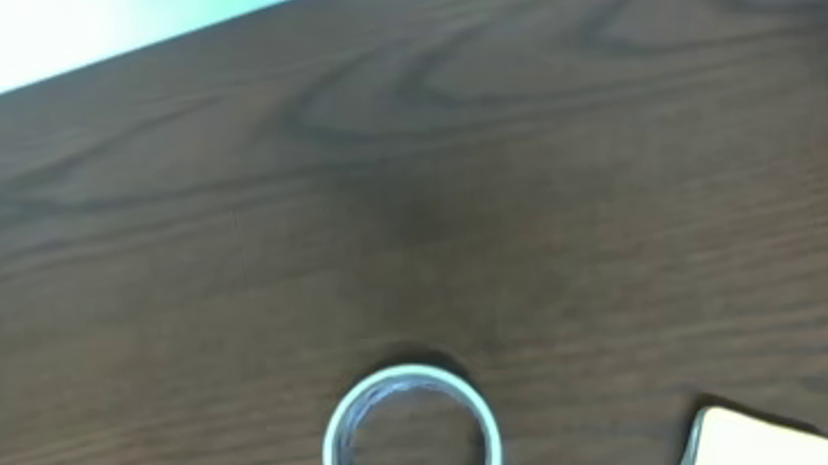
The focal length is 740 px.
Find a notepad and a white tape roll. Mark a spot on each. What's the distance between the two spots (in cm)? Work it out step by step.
Notepad: pixel (752, 457), depth ≈ 34.3 cm
White tape roll: pixel (402, 378), depth ≈ 38.9 cm
Gap across the image ≈ 16.6 cm
Depth gap = 38.9 − 34.3 = 4.6 cm
Distance = √(gap across the image² + depth gap²) = √(16.6² + 4.6²) = 17.2 cm
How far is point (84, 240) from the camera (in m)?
0.485
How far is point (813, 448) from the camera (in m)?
0.340
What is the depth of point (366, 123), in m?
0.473
